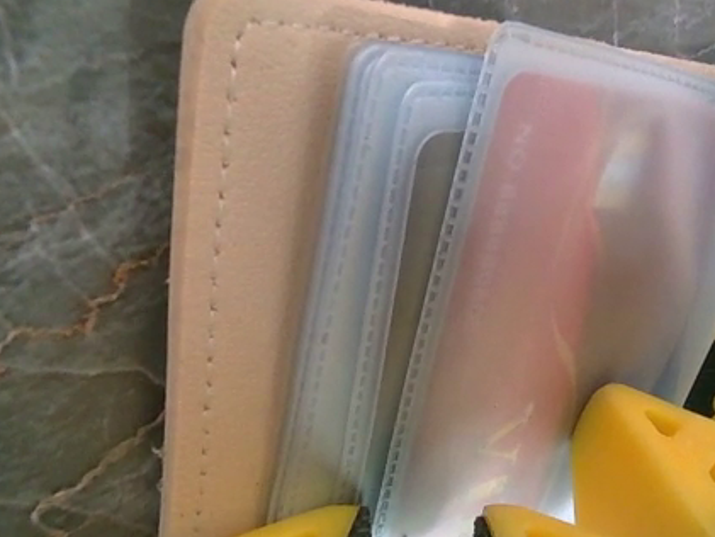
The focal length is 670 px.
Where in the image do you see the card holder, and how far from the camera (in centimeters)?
(242,218), 6.7 centimeters

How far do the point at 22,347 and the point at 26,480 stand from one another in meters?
0.015

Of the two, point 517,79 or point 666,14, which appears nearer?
point 517,79

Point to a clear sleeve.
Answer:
(590,286)

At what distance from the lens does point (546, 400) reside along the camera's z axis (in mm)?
102

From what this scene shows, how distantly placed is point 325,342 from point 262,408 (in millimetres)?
10

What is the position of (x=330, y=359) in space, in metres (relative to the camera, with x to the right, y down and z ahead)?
(-0.003, 0.011, 0.078)

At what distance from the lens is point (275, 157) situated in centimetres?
6.7

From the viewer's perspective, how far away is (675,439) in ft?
0.304

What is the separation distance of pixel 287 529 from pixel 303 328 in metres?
0.025

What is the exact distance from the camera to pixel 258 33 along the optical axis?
6.3 centimetres

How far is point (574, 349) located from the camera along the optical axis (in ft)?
0.334

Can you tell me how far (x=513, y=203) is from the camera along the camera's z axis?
0.271 ft

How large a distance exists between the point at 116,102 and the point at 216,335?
0.080 ft

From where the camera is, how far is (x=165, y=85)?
2.58 inches

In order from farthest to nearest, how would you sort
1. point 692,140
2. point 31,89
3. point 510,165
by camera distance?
point 692,140 → point 510,165 → point 31,89

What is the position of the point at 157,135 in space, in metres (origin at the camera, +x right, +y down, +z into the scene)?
(-0.019, -0.013, 0.067)

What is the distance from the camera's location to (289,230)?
0.071m

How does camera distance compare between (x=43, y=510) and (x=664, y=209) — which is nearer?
(x=43, y=510)
